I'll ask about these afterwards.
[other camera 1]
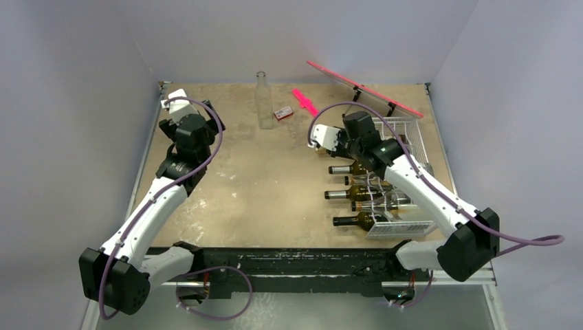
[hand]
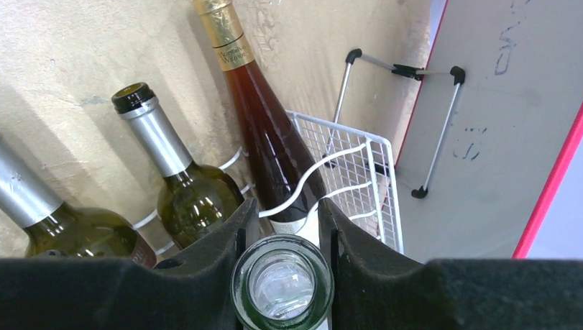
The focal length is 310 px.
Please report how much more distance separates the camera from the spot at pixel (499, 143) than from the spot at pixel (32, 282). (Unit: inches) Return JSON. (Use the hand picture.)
{"estimate_in": 8.9}
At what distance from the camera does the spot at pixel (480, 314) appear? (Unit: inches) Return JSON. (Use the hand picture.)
{"estimate_in": 1.2}
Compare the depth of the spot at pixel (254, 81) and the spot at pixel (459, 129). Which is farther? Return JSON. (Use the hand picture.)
{"estimate": "spot at pixel (459, 129)"}
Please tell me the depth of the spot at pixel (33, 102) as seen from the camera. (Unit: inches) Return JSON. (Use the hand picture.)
{"estimate_in": 8.7}
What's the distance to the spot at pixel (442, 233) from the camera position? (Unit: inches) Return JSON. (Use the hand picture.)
{"estimate_in": 12.4}
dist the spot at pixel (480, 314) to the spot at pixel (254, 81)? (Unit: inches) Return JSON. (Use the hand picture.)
{"estimate_in": 10.1}
